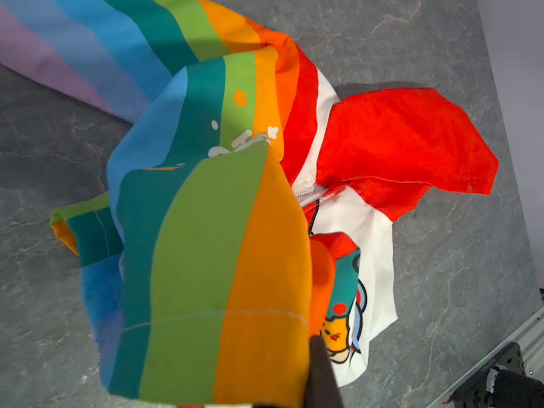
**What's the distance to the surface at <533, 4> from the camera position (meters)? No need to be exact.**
roughly 0.55 meters

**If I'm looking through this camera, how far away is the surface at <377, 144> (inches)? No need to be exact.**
roughly 14 inches

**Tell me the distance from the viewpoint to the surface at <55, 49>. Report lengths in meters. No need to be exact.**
roughly 0.24 meters

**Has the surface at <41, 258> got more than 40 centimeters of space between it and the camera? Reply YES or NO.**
NO

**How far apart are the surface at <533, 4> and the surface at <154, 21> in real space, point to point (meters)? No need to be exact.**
roughly 0.75 meters

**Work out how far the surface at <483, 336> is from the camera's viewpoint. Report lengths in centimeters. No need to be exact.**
roughly 47 centimeters

